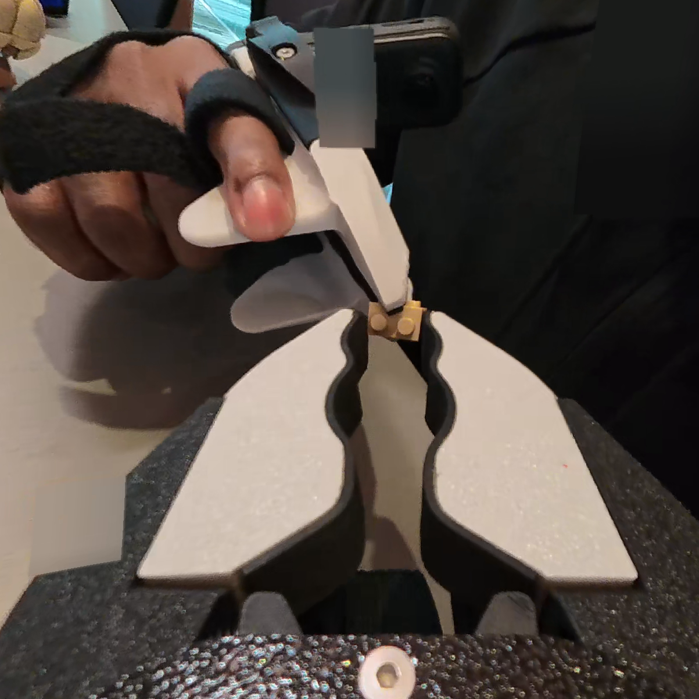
Prompt: Which of pixel <42, 395> and pixel <277, 406> is the camera farther from?
Response: Comparing pixel <42, 395> with pixel <277, 406>, the object at greater depth is pixel <42, 395>.

Prompt: the camera and pixel <135, 376> more than 520 millimetres apart?
Response: nope

Prompt: Give me the range from the camera to pixel <576, 246>.
Response: Pixel <576, 246> sits 206 millimetres from the camera.

